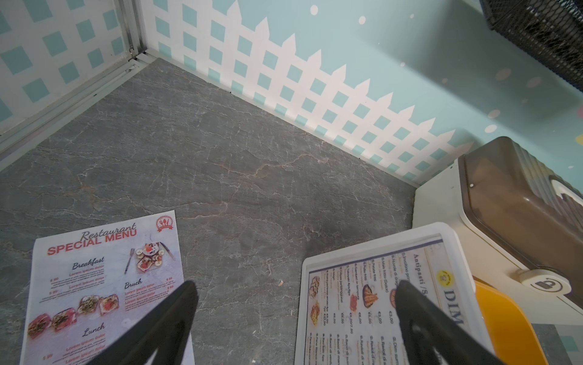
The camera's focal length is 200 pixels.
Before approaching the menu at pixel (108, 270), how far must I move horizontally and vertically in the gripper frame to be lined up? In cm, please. 22.4 centimeters left / 11.7 centimeters down
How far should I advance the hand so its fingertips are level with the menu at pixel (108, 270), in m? Approximately 0.109 meters
